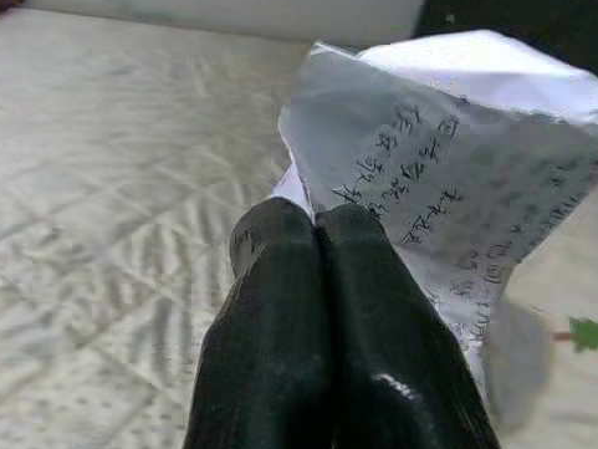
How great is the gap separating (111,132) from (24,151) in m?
0.135

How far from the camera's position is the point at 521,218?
0.124m

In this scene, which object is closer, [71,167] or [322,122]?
[322,122]

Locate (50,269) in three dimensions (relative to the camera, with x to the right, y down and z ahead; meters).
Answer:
(-0.277, 0.050, 0.550)

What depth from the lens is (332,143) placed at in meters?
0.110

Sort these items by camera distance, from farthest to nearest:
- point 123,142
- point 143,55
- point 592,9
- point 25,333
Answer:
point 143,55
point 592,9
point 123,142
point 25,333

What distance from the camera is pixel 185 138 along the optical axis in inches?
32.34

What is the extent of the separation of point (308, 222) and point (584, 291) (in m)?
0.526

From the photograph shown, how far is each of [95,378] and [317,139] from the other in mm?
437

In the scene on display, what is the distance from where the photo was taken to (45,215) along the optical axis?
2.008ft

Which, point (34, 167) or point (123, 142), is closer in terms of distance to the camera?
point (34, 167)

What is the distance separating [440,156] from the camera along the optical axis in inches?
4.40

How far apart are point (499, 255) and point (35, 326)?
19.12 inches

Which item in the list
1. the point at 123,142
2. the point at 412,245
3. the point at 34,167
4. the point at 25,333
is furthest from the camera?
the point at 123,142

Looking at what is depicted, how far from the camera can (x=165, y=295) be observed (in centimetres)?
56.2

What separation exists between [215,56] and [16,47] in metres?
0.402

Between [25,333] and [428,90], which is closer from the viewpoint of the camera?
[428,90]

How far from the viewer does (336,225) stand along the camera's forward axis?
9.2cm

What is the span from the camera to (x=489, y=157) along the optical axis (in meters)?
0.112

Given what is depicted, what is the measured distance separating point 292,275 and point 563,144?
0.244 ft

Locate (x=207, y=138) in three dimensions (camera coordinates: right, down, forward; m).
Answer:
(-0.155, -0.144, 0.836)

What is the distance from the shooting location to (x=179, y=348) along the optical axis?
514 mm

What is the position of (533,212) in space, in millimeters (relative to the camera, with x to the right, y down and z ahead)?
(55, -3, 123)
